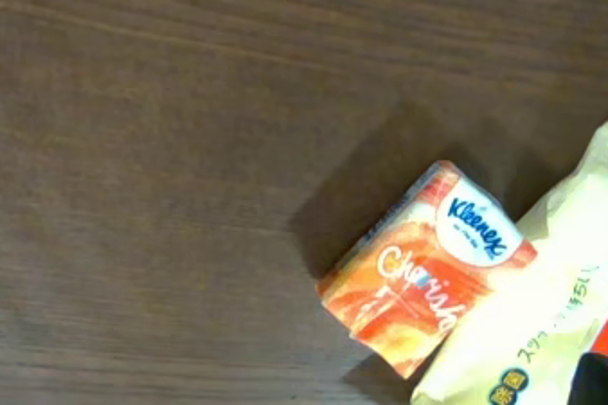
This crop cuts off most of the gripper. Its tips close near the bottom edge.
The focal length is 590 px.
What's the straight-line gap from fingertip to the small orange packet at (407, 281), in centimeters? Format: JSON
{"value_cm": 14.0}
